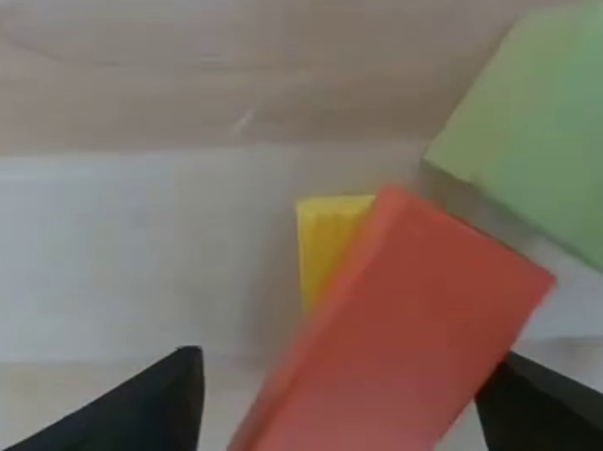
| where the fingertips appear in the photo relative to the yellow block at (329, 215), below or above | below |
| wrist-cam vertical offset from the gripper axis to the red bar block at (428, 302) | up: 0.021 meters |
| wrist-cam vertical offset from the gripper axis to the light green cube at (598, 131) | up: 0.047 meters |
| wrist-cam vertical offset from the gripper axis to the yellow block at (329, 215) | up: 0.030 meters |
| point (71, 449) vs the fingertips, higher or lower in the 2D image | lower |
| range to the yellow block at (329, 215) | 0.108 meters |
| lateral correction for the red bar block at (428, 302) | right: 0.012 meters |
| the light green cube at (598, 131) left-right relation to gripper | right |
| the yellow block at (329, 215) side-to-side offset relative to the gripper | left: 0.003 meters |
